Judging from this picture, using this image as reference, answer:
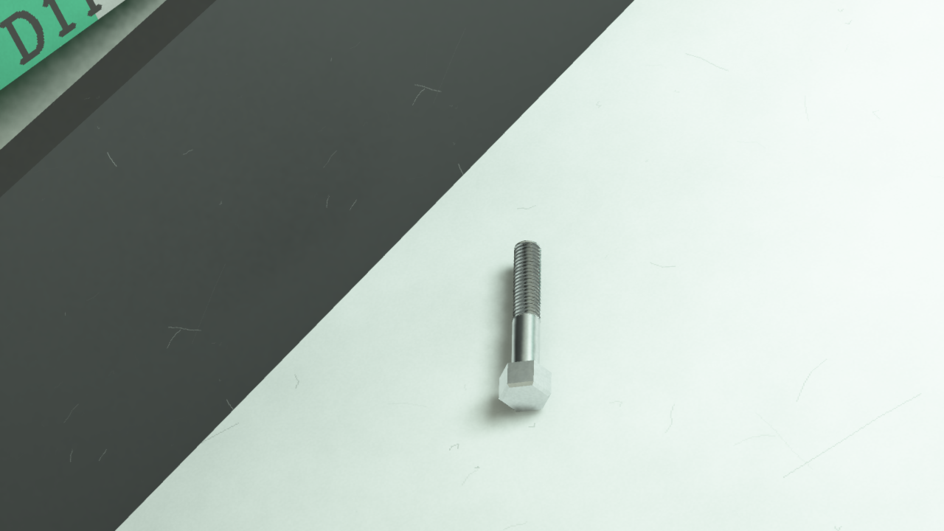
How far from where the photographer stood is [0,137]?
64.6 centimetres

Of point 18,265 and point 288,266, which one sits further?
point 288,266

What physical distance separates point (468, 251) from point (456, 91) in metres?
0.047

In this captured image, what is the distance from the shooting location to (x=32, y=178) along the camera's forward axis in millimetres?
551

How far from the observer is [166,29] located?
57.2 cm

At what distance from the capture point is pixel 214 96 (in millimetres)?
589

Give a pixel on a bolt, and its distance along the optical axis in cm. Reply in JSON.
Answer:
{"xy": [525, 366], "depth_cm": 61.8}

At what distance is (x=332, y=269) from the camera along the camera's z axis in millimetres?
656

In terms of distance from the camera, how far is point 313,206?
638 mm

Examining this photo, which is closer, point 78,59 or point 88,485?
point 88,485

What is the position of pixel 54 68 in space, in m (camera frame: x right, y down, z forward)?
(-0.119, -0.056, 0.657)

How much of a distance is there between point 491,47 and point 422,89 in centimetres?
3.0

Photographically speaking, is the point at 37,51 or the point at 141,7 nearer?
the point at 37,51

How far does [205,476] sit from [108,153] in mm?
109

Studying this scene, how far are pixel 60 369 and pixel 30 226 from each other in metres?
0.046

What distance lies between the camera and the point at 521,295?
2.094 ft

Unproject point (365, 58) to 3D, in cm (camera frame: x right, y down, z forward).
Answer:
(-2.9, -5.7, 63.0)

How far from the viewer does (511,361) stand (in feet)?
2.056
